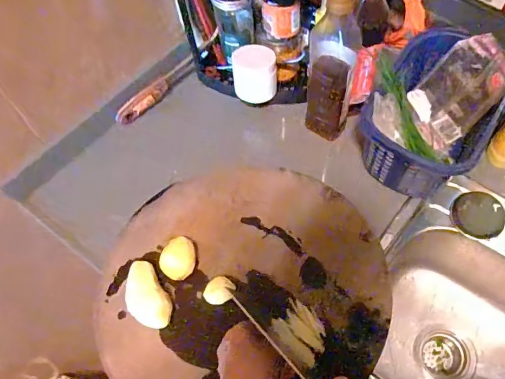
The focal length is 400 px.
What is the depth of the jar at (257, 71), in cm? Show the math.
Endpoints: (254, 44), (254, 105)
Physical size ≈ 9.8 cm
Apparent size = 105 − 44 = 61 px
Distance from the camera = focal length × physical size / apparent size = 400 × 9.8 / 61 = 64.3 cm
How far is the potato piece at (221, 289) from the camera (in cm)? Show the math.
Endpoints: (203, 290), (235, 290)
Physical size ≈ 3.9 cm
Apparent size = 235 − 203 = 32 px
Distance from the camera = focal length × physical size / apparent size = 400 × 3.9 / 32 = 48.8 cm
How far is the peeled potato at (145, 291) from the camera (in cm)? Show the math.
Endpoints: (131, 264), (166, 327)
Physical size ≈ 8.8 cm
Apparent size = √((166 − 131)² + (327 − 264)²) = 72 px
Distance from the camera = focal length × physical size / apparent size = 400 × 8.8 / 72 = 48.9 cm
